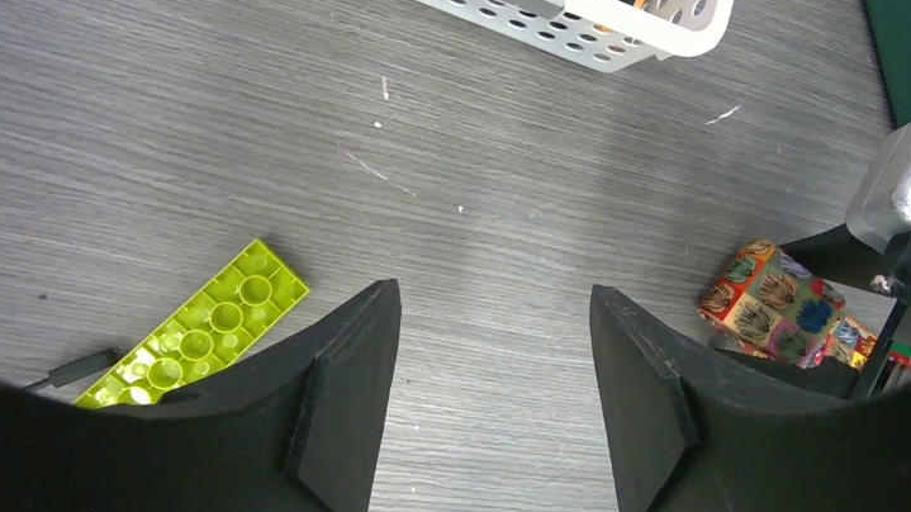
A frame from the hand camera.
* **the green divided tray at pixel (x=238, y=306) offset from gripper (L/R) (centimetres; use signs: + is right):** -11
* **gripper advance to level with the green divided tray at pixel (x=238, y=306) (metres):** 0.04
